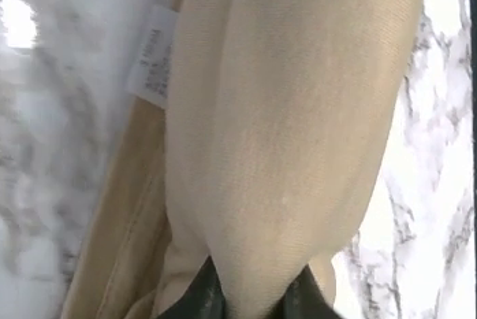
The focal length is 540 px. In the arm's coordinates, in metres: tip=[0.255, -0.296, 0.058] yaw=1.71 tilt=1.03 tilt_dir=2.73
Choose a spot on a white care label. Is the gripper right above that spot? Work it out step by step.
White care label: at (149, 80)
Spot straight below the gripper: (184, 254)
Offset right in the image ~ -0.013 m
Offset up in the image ~ 0.056 m
Image right, in the arm's axes = (cos(yaw), sin(yaw)) = (cos(1.71), sin(1.71)) = (-0.139, 0.990)
Image up, in the arm's axes = (-sin(yaw), cos(yaw)) = (-0.990, -0.139)
Move = offset right * image right + offset up * image up = -0.013 * (-0.139, 0.990) + 0.056 * (-0.990, -0.139) = (-0.054, -0.021) m
Target = tip + move = (0.255, -0.296) + (-0.054, -0.021) = (0.201, -0.317) m
Length of the move = sqrt((-0.054)**2 + (-0.021)**2) = 0.058 m
Lined up (within 0.02 m)? 0.058 >= 0.02, so no
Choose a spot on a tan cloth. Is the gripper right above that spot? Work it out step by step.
Tan cloth: at (301, 8)
Spot straight below the gripper: (184, 254)
Offset right in the image ~ -0.012 m (measured parallel to the ground, though from here the point appears right of the landing spot)
Offset up in the image ~ 0.062 m
Image right, in the arm's axes = (cos(yaw), sin(yaw)) = (cos(1.71), sin(1.71)) = (-0.139, 0.990)
Image up, in the arm's axes = (-sin(yaw), cos(yaw)) = (-0.990, -0.139)
Move = offset right * image right + offset up * image up = -0.012 * (-0.139, 0.990) + 0.062 * (-0.990, -0.139) = (-0.060, -0.020) m
Target = tip + move = (0.255, -0.296) + (-0.060, -0.020) = (0.195, -0.316) m
Length of the move = sqrt((-0.060)**2 + (-0.020)**2) = 0.063 m
Lined up (within 0.02 m)? 0.063 >= 0.02, so no
